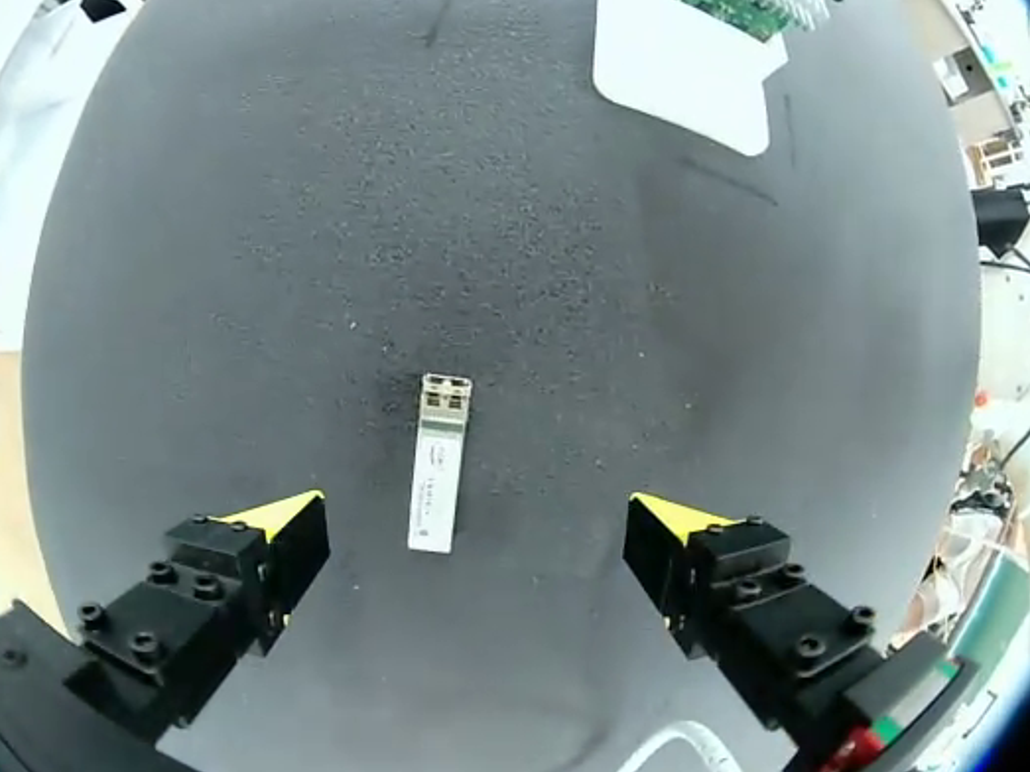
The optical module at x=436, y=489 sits 12.4 cm from the camera.
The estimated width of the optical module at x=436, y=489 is 1.5 cm.
